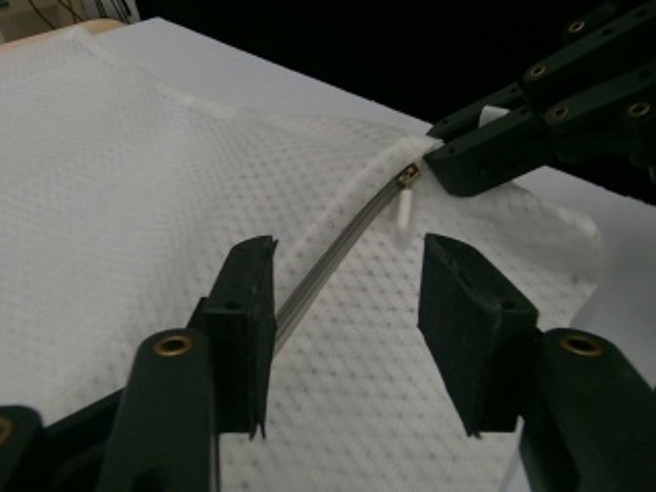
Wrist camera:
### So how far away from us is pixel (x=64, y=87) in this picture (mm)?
approx. 336 millimeters

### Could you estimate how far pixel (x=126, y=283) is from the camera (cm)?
approx. 21.0 centimeters

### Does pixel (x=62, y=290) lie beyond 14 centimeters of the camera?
yes

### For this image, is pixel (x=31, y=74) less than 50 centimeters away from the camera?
yes

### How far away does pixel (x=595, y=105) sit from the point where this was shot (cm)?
approx. 15.6 centimeters

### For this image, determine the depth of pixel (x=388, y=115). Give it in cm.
approx. 34.4 centimeters

